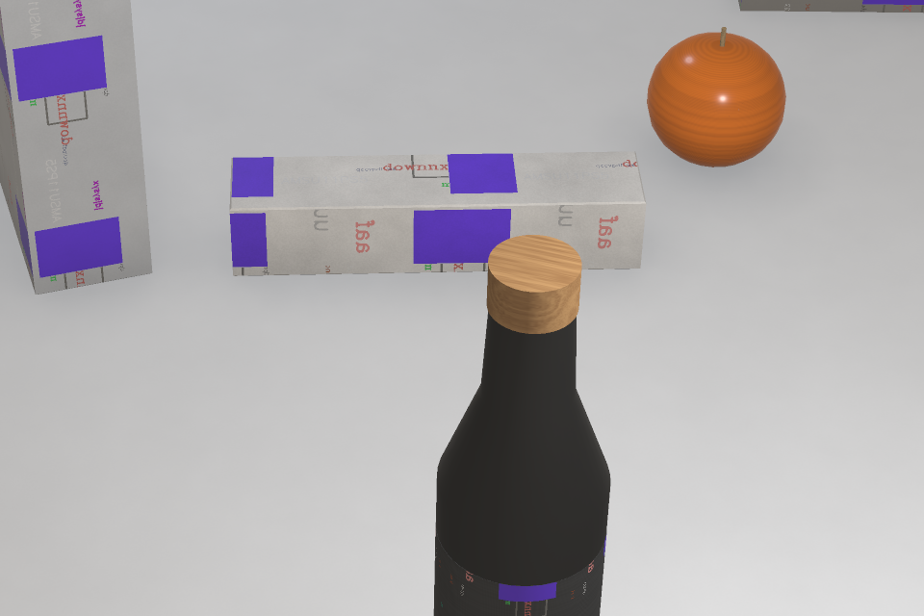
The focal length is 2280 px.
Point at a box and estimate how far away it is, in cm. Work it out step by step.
Pixel: (430, 211)
Opposite edges: (230, 216), (645, 210)
Size in the image = √((645 - 230)² + (216 - 210)²) = 415 px
True size ≈ 19.6 cm
Depth = focal length · true size / size in the image = 2280 · 19.6 / 415 = 107.7 cm
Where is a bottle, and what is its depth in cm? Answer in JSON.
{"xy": [525, 454], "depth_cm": 75.3}
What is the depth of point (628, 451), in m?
1.00
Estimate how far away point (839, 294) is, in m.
1.09
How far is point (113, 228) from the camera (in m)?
1.07
